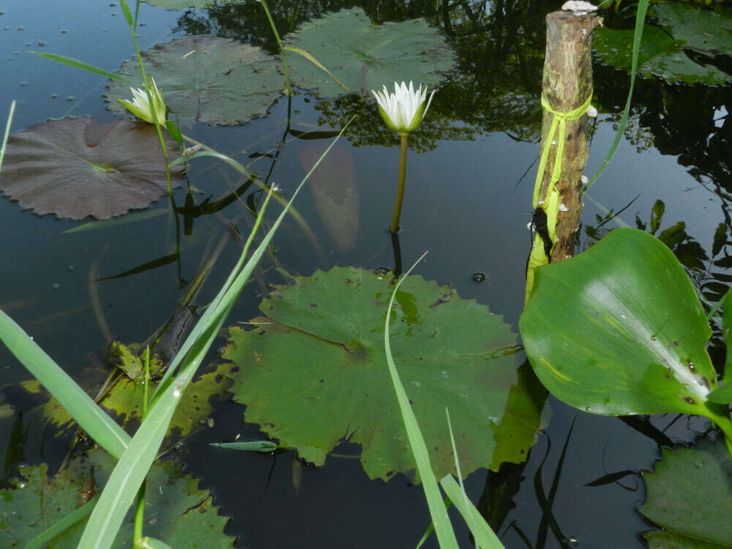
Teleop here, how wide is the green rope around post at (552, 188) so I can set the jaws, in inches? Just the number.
0.9
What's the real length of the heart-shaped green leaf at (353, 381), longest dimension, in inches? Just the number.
12.5
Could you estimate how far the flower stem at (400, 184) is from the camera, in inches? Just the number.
34.0
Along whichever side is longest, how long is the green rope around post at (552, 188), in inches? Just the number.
8.3
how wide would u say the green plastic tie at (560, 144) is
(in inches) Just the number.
0.6
